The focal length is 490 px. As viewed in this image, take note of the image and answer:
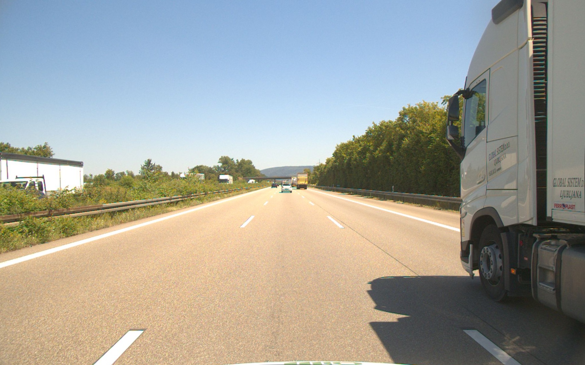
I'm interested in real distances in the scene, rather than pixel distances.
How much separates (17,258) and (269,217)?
1231 centimetres

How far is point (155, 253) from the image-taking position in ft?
34.4

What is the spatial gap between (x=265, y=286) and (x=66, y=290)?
2.81 m

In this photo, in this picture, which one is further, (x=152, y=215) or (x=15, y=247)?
(x=152, y=215)

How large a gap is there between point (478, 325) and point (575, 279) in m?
1.09

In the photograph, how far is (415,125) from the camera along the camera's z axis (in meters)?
48.3

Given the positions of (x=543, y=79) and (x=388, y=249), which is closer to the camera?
(x=543, y=79)

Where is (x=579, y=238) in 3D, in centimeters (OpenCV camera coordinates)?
(276, 55, 480)

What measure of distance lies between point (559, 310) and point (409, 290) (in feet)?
7.64

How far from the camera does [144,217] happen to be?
830 inches

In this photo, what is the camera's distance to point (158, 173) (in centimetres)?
2934

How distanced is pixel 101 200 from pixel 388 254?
44.5 ft

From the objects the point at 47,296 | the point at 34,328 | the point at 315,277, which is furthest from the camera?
the point at 315,277

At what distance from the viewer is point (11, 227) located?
11.1m

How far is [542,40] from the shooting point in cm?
533

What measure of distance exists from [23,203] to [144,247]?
11.6ft

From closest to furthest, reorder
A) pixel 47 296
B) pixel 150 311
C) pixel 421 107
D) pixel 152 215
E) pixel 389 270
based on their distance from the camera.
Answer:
pixel 150 311, pixel 47 296, pixel 389 270, pixel 152 215, pixel 421 107

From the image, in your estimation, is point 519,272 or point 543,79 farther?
point 519,272

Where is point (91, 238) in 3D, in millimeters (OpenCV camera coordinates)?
(-5546, 1518, 13247)

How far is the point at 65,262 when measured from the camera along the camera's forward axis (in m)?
9.24

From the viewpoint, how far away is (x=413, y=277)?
8059 mm

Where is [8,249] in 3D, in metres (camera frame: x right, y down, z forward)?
(-6.35, 1.46, 10.82)

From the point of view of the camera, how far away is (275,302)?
20.7 feet
